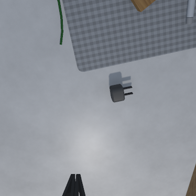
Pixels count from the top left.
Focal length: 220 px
camera to the plug at (118, 92) distance pls
Answer in centimeters. Tell me briefly. Answer: About 40.4 centimetres from the camera.
What's the distance to the surface at (49, 160) from the camera position? Answer in centimeters. Tell me briefly. Answer: Approximately 48.3 centimetres.
If you measured straight from the surface at (83, 58) to the plug at (118, 92) with a ruler, what would you get? Answer in centimeters. Tell me briefly. Answer: 8.8 centimetres or so.
Does the surface at (101, 111) fall at a range of less than 60 centimetres from the camera? True or false? Answer: True.
distance from camera to the surface at (83, 58)? Answer in centimeters. Tell me briefly. Answer: Approximately 39.5 centimetres.
Can you tell how far the surface at (61, 63) is from the camera? Answer in centimeters. Tell me briefly. Answer: About 39.4 centimetres from the camera.
Less than 90 centimetres between the lens and the surface at (142, 45)? True or false? Answer: True.
